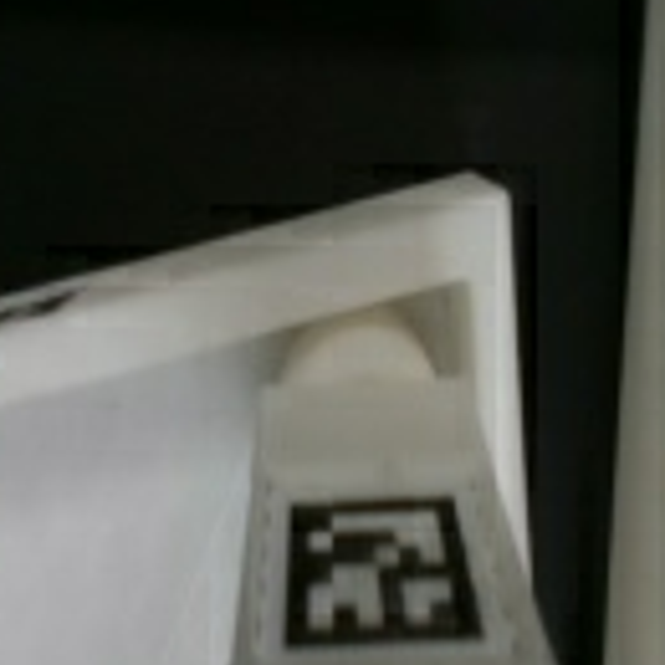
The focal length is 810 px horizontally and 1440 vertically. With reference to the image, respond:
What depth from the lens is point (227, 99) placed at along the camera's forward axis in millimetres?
144

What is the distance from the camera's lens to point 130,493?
0.15 meters

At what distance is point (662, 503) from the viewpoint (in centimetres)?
13.5

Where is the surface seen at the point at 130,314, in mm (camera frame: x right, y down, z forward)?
(-29, -1, 117)

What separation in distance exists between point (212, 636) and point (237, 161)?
2.00 inches

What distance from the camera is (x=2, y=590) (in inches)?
5.96

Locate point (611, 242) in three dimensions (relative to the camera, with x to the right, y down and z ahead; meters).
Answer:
(0.051, -0.009, 0.149)

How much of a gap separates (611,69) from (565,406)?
0.04 metres

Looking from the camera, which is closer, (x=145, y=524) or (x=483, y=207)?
(x=483, y=207)

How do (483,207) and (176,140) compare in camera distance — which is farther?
(176,140)

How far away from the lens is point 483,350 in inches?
4.72

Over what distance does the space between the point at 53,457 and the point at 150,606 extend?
0.02 metres

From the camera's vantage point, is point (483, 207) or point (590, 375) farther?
point (590, 375)

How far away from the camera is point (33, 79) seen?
0.14 meters

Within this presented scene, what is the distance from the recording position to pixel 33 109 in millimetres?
143

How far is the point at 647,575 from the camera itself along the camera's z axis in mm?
141

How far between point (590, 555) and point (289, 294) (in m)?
0.07

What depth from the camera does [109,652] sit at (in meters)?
0.15

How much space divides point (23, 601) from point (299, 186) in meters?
0.07

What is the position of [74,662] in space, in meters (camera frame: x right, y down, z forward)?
(-0.049, 0.035, 0.153)
